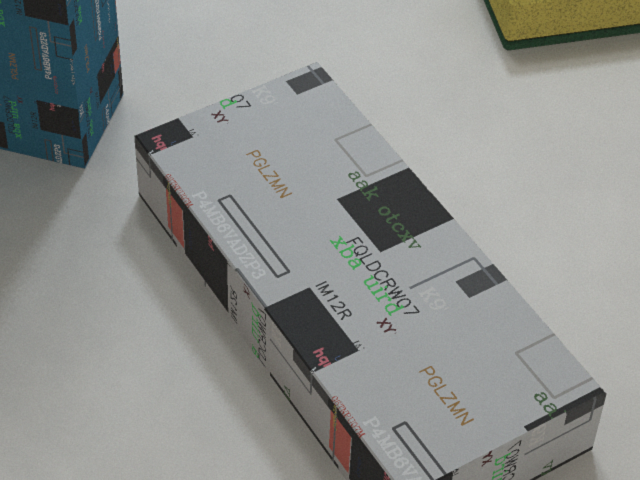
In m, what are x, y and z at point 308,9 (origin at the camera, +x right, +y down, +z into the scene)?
(-0.006, -0.123, 0.932)

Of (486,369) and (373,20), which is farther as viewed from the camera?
(373,20)

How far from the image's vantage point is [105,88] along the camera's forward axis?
853 mm

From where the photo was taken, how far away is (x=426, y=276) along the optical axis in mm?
757

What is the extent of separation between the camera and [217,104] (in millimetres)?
823

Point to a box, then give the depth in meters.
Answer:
[363, 290], 0.751 meters

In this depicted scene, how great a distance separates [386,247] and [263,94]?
4.33 inches

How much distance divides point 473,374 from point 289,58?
250mm

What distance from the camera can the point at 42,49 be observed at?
79.6cm

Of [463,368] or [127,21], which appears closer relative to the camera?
[463,368]

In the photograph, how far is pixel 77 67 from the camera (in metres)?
0.804

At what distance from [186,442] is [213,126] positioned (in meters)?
0.154

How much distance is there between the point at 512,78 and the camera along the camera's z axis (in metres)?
0.901

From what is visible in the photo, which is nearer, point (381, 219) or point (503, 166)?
point (381, 219)

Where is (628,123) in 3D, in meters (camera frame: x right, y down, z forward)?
(0.156, -0.059, 0.882)

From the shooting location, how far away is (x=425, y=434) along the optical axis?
2.306ft

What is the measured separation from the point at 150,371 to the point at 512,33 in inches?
10.81

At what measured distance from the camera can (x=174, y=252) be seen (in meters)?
0.818
